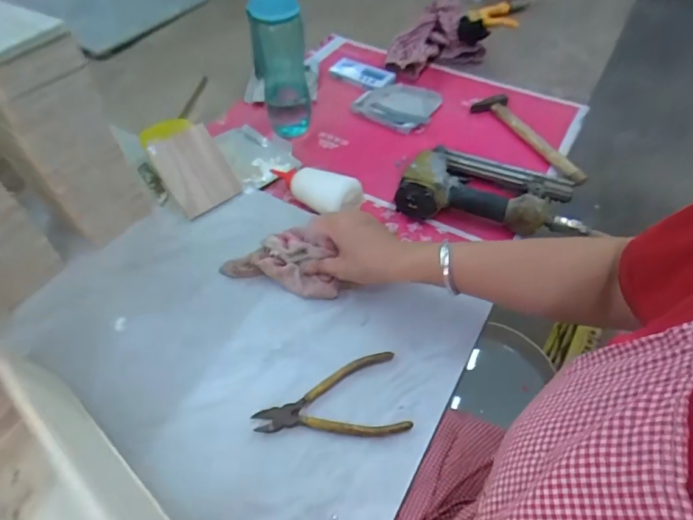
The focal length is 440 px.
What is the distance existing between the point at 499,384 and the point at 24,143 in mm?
835

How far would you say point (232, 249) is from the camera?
601 millimetres

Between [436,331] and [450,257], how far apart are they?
3.91 inches

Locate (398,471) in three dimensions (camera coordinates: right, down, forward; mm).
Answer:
(50, 202, 422)

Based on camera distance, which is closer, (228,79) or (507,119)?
(507,119)

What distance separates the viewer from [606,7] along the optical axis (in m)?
1.113

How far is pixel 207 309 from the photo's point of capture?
53.4 centimetres

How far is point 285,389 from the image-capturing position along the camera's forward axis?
0.462m

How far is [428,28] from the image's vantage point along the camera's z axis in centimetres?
93.1

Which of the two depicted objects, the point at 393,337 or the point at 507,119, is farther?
the point at 507,119

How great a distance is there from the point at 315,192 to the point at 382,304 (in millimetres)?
224

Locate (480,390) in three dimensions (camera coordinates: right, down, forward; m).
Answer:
(0.263, 0.256, 0.866)

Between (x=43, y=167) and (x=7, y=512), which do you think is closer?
(x=7, y=512)

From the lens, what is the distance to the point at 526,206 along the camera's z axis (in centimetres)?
58.5

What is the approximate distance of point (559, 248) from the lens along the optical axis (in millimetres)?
425

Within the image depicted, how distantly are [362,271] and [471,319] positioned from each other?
0.147 meters

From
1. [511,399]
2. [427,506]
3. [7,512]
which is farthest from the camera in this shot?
[511,399]

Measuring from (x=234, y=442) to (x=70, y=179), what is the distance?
0.349m

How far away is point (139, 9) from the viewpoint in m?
1.236

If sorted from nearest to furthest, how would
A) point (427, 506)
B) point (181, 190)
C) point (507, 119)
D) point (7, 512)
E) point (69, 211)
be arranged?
point (7, 512) → point (427, 506) → point (69, 211) → point (181, 190) → point (507, 119)

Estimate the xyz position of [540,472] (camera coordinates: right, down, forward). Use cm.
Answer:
(9.8, 10.8, 22.4)

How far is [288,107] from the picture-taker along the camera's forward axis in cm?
78.7

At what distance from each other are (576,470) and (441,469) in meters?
0.310
